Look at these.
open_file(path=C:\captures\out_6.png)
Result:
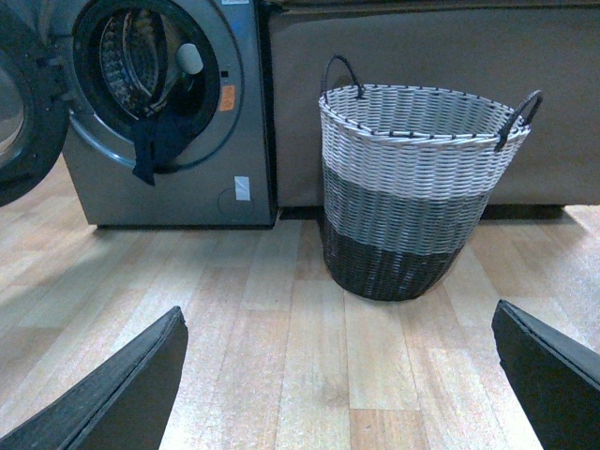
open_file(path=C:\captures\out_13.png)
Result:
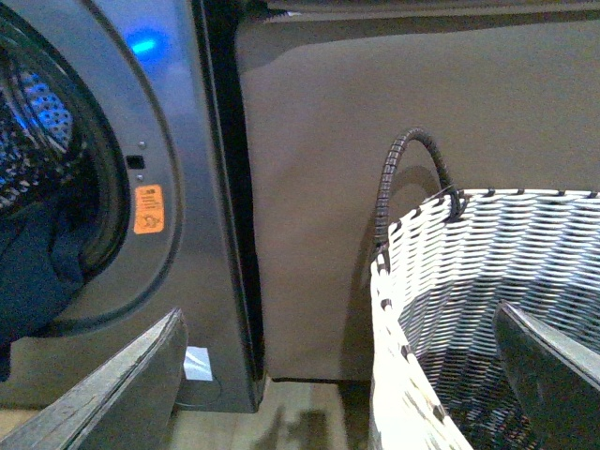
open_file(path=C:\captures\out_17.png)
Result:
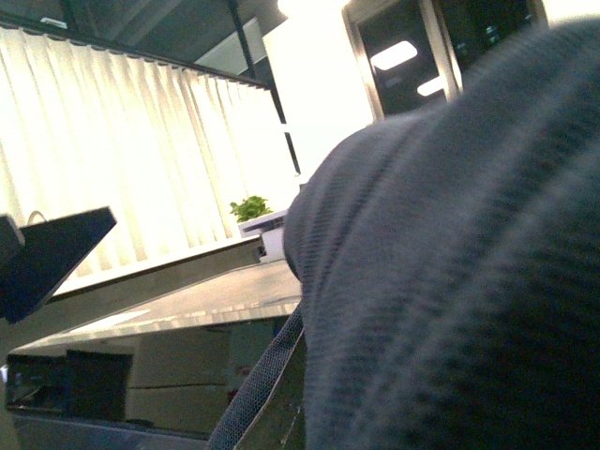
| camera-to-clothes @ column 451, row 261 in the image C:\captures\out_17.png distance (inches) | 2.3 |
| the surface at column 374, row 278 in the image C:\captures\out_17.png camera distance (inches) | 2.7 |
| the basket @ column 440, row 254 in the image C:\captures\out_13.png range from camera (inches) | 13.9 |
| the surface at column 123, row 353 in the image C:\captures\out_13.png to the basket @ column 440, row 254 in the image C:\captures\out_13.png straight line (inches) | 12.7 |
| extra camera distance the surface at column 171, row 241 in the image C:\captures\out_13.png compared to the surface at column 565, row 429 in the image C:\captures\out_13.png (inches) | 12.1 |
